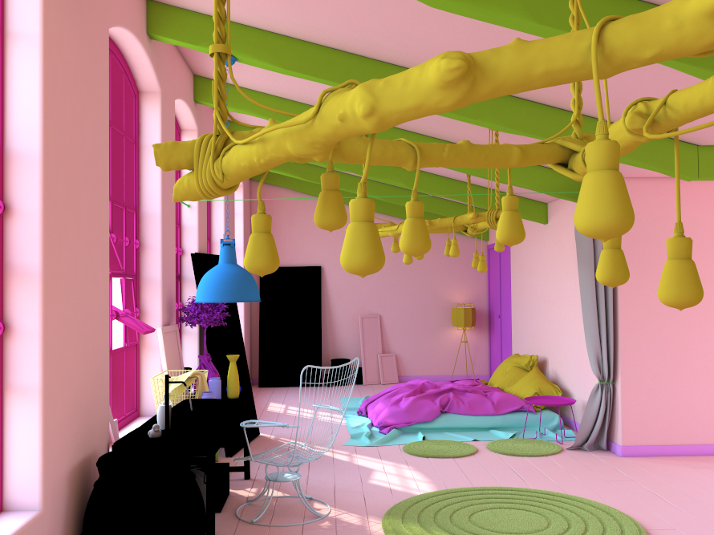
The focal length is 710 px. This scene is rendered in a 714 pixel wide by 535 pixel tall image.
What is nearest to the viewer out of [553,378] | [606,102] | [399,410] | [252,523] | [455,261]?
[606,102]

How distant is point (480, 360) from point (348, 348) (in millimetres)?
2518

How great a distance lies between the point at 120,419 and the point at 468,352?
8.83 meters

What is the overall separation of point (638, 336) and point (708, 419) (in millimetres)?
1144

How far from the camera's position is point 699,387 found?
751 cm

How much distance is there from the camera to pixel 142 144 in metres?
6.18

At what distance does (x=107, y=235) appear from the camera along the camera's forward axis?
4617 mm

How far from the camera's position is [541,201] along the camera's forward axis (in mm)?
9837

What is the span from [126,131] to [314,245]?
25.1 feet

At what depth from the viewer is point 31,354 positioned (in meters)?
3.55

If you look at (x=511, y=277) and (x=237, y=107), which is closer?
(x=237, y=107)

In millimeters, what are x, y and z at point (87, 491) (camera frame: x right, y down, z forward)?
(-1588, 1317, 4170)

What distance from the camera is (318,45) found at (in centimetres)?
573

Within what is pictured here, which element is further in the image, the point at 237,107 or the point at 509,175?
the point at 237,107

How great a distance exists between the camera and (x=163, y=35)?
568cm

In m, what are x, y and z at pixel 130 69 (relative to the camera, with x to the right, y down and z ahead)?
(-1.89, -1.65, 5.92)

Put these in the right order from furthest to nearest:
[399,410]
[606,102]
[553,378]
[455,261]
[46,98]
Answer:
[455,261]
[553,378]
[399,410]
[46,98]
[606,102]

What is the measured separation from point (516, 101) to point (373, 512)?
11.5ft

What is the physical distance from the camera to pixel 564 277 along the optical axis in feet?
30.2

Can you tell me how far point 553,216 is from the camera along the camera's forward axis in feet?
31.6

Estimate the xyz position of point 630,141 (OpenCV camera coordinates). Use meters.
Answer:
(0.69, -0.32, 1.81)

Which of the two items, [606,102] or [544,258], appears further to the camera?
[544,258]

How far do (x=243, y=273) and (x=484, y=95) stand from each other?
14.5ft
